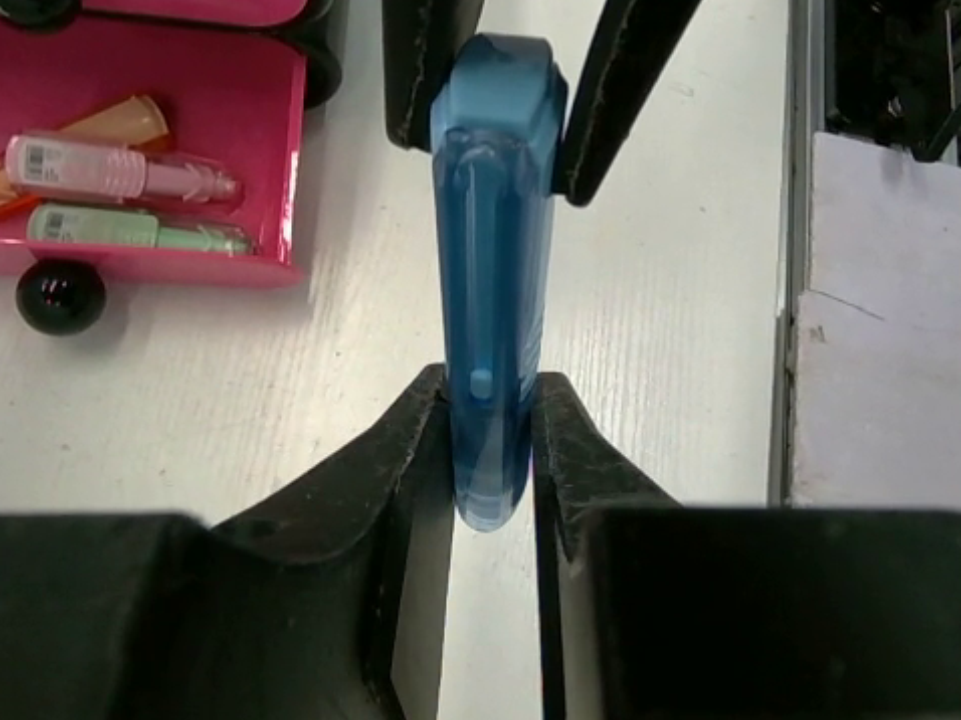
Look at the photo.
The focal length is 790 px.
Judging by the image, how wide do you think the pink pen seen at <43, 165> is? In millimeters, please. Roughly is fine. Number only. 22
Which is closer: the pink pen seen at <43, 165>, the blue pen seen at <503, 101>? blue pen
Estimate the camera's range to the round black knob seen at <61, 296>. In millimeters, please. Roughly is fine. Number only. 293
